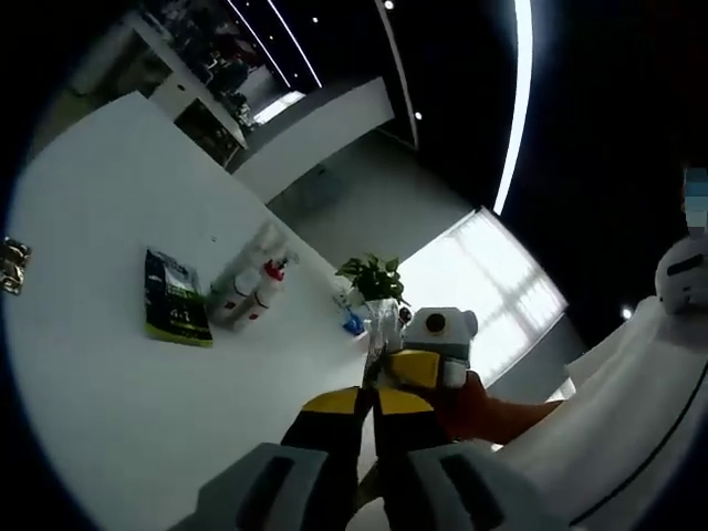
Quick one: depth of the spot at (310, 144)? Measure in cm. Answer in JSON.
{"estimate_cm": 238.4}
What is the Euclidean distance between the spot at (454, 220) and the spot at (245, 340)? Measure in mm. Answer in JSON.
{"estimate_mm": 2780}
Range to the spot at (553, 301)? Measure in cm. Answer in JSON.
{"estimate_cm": 206.9}
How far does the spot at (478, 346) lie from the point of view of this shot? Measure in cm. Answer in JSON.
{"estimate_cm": 220.3}
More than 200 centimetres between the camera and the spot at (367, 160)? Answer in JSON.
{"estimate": true}
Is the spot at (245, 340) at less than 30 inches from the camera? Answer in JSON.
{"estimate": true}
